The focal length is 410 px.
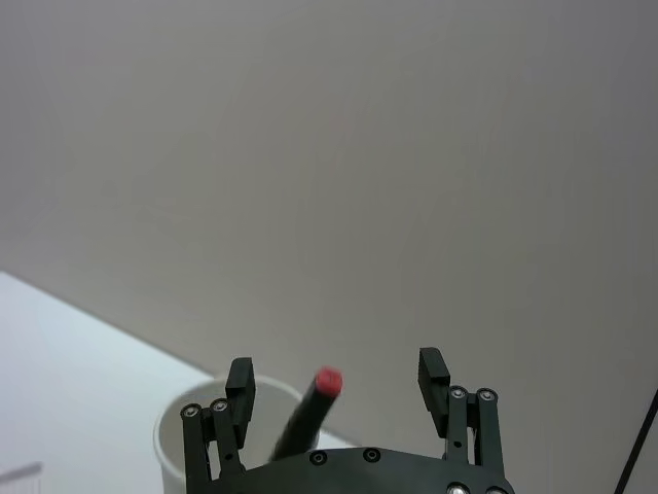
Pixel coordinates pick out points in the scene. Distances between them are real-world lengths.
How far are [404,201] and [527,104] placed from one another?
0.314 feet

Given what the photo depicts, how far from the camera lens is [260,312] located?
38.5cm

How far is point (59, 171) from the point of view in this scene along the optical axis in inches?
19.49

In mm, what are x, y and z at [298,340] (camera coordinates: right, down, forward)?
(-25, 84, 368)

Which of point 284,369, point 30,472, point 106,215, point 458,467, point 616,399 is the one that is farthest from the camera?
point 106,215

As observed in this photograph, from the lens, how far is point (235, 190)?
367 millimetres

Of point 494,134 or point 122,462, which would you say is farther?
point 122,462

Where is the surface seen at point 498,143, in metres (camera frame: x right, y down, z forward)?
(0.105, -0.064, 0.247)

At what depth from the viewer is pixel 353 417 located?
35.4 centimetres

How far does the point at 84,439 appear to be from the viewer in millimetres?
330

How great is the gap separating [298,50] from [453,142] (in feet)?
0.455

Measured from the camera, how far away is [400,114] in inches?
10.82

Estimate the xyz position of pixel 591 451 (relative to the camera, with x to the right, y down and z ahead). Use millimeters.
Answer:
(169, 130, 256)

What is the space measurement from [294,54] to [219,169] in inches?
4.88

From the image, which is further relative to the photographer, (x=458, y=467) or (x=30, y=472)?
(x=30, y=472)

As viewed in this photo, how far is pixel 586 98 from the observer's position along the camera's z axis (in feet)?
0.721

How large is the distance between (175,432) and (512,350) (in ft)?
0.706

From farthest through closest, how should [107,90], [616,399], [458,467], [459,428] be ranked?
[107,90], [616,399], [459,428], [458,467]

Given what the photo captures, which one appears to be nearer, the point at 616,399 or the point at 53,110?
the point at 616,399

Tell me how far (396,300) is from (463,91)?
0.152 meters

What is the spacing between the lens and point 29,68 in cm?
48.5

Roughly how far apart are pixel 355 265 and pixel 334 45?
0.532 feet

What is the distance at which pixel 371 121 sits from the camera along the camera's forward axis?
0.287 metres
